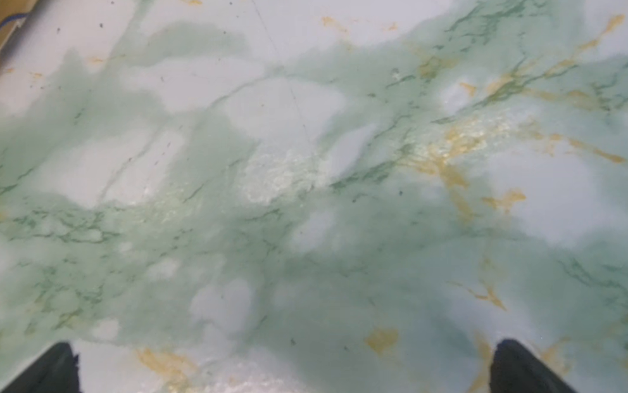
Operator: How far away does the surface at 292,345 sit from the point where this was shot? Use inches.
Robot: 6 in
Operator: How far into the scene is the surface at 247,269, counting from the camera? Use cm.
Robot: 14 cm
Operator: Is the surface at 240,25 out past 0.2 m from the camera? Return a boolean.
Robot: False
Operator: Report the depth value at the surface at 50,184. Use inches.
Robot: 6 in
